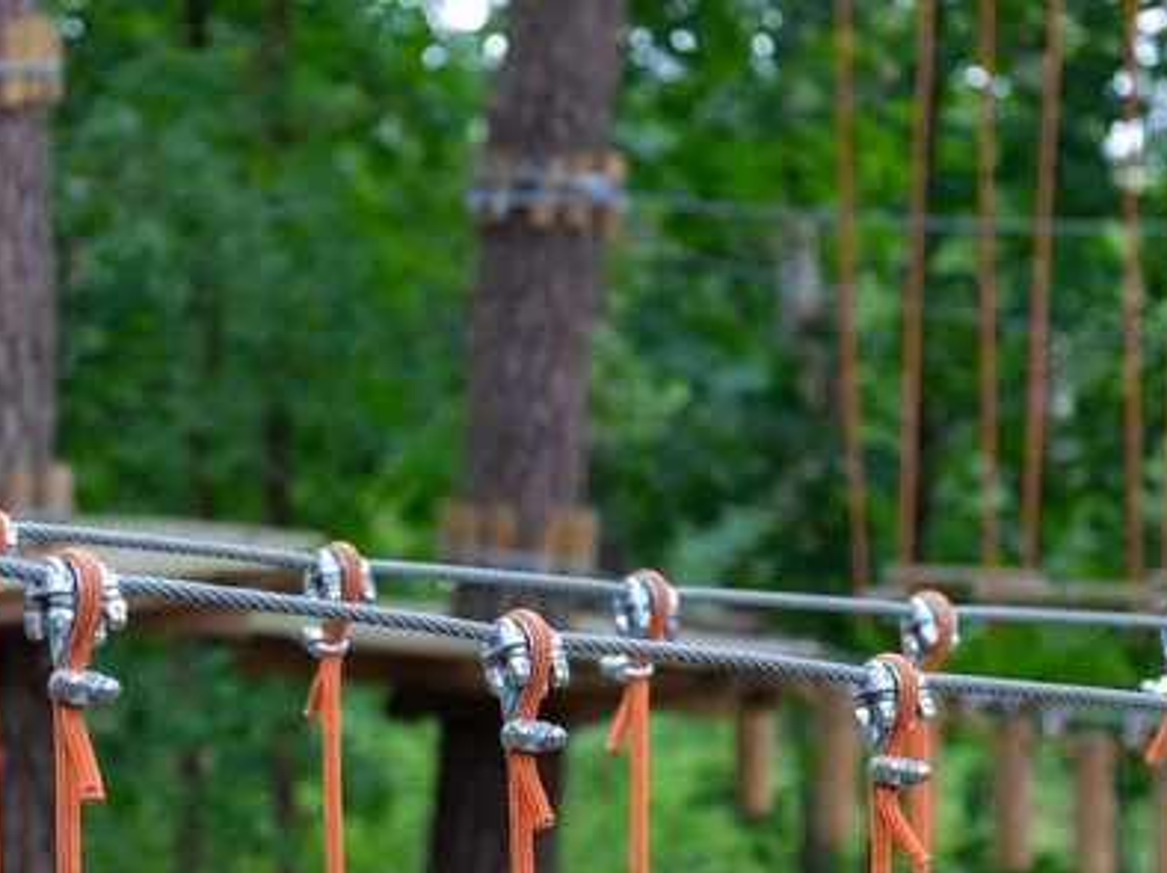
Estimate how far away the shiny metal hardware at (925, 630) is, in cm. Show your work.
Opposite edges: (929, 589), (929, 672)
True span ≈ 6.8 cm
Apparent span = 672 - 589 = 83 px
Focal length ≈ 4740 px
Depth = focal length · true span / apparent span = 4740 · 6.8 / 83 = 388.3 cm
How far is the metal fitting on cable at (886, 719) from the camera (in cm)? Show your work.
Opposite edges: (882, 654), (911, 787)
True span ≈ 8.7 cm
Apparent span = √((911 - 882)² + (787 - 654)²) = 136 px
Depth = focal length · true span / apparent span = 4740 · 8.7 / 136 = 303.2 cm
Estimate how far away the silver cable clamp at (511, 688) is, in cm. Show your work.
Opposite edges: (514, 611), (544, 754)
True span ≈ 8.9 cm
Apparent span = √((544 - 514)² + (754 - 611)²) = 146 px
Depth = focal length · true span / apparent span = 4740 · 8.9 / 146 = 288.9 cm
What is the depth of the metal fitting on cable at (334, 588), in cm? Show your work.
Opposite edges: (340, 541), (337, 654)
True span ≈ 8.2 cm
Apparent span = √((340 - 337)² + (654 - 541)²) = 113 px
Depth = focal length · true span / apparent span = 4740 · 8.2 / 113 = 344.0 cm
